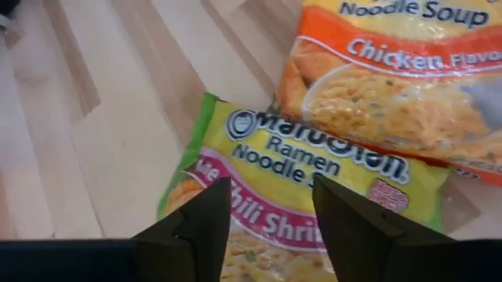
Viewing the camera frame correctly, on which side of the gripper is the orange chicken noodle soup packet near [400, 86], right or left? Right.
If a spotlight sweeping sideways lit the orange chicken noodle soup packet near [400, 86] first and then the green chili shrimp ramen packet near [292, 190], which way was it moving, right or left? Left.
